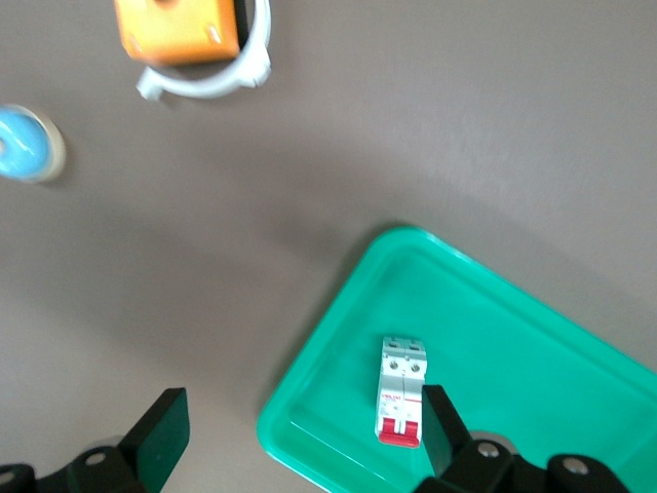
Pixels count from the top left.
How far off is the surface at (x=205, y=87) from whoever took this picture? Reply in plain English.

Close to 12.7 inches.

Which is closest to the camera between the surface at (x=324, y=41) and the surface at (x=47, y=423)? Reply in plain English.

Looks like the surface at (x=324, y=41).

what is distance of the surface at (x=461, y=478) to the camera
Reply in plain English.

I'd estimate 3.6 inches.

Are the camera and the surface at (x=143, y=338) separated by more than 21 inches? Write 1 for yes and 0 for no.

0

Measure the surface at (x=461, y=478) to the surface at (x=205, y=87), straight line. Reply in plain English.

12.7 inches

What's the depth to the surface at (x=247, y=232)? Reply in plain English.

14.2 inches, roughly.

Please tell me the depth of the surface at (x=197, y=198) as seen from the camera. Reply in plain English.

It's about 14.2 inches away.

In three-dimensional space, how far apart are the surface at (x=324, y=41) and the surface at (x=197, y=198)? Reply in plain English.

Around 6.8 inches, point to point.

